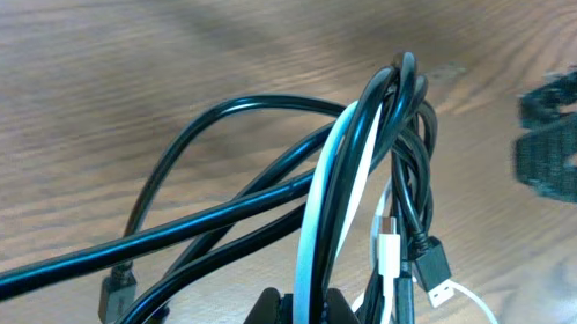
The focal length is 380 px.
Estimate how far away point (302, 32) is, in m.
0.360
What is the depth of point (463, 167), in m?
0.375
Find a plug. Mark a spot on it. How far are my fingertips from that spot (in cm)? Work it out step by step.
Where the fingertips would meet: pixel (299, 310), depth ≈ 9.5 cm
Plug: pixel (433, 273), depth ≈ 14.9 cm
Forward = object depth - fingertip depth = 14.9 - 9.5 = 5.4 cm
Right of the fingertips ≈ 5.2 cm
Down from the fingertips ≈ 0.4 cm
Distance = √(forward² + right² + down²) = √(5.4² + 5.2² + 0.4²) = 7.5 cm
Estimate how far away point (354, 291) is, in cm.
31.7
